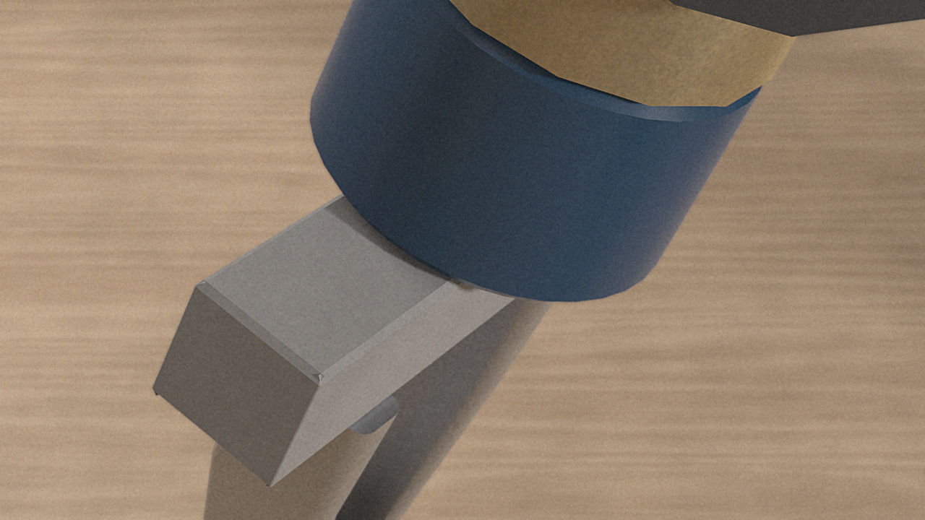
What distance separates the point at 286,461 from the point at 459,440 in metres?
0.286

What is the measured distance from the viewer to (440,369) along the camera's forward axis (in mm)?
443

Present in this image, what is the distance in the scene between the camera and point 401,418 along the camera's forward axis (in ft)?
1.471

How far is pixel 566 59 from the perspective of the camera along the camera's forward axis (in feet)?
1.086

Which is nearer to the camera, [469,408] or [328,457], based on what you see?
[328,457]

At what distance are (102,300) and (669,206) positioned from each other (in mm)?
345

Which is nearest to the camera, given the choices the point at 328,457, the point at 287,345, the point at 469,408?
the point at 287,345

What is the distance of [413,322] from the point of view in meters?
0.356

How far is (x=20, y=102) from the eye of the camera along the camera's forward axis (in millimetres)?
742

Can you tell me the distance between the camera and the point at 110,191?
709 mm

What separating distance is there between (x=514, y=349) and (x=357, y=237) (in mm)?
81

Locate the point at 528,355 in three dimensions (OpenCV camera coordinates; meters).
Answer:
(0.020, 0.028, 0.654)

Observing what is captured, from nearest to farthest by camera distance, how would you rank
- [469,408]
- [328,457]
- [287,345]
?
[287,345], [328,457], [469,408]

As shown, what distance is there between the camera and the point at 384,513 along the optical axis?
454 mm

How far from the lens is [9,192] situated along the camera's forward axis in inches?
27.94

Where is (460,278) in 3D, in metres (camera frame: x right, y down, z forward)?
(0.000, 0.003, 0.359)

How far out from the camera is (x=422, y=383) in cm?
44.5

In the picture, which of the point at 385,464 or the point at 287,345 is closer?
the point at 287,345

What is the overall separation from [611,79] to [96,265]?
378mm

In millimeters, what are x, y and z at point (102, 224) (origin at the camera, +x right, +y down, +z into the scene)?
(-114, -11, 698)

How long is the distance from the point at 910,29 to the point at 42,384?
0.321 meters

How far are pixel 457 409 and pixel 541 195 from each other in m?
0.104
